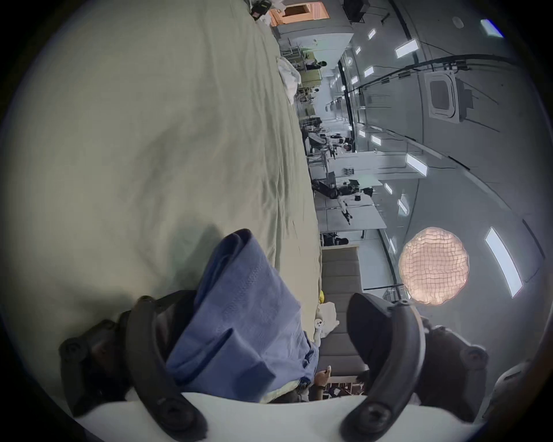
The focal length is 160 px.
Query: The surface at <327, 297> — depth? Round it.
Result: The depth is 112 cm.
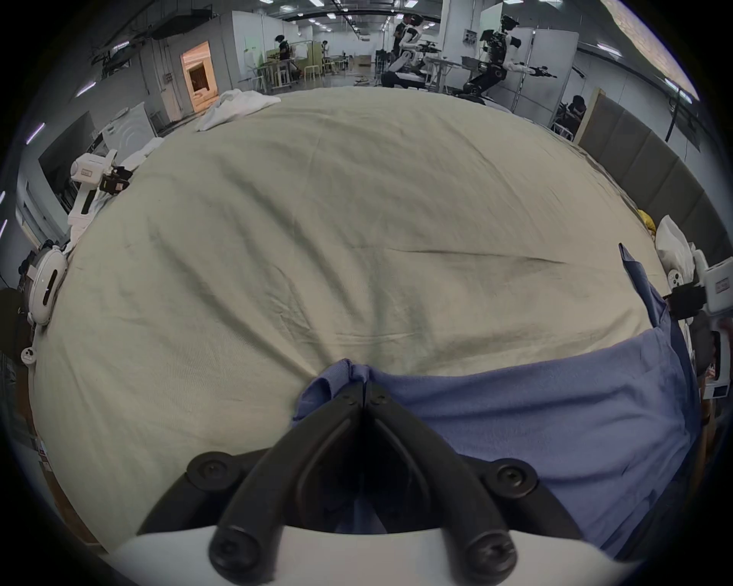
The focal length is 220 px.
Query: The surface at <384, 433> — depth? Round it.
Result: The depth is 7 cm.
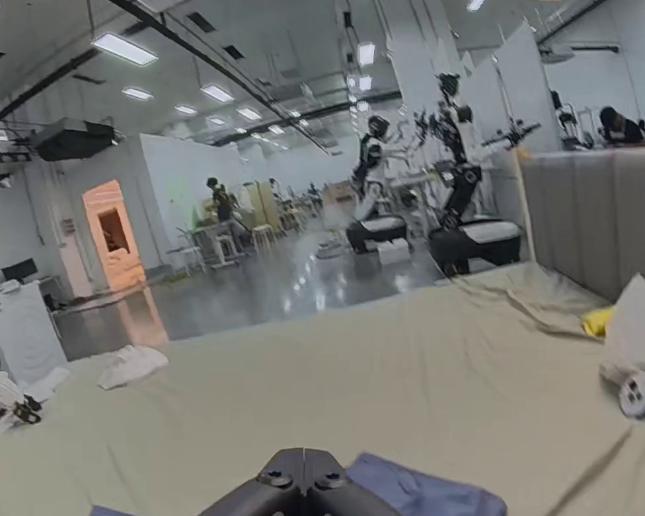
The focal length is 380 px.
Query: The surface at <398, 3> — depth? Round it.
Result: The depth is 545 cm.
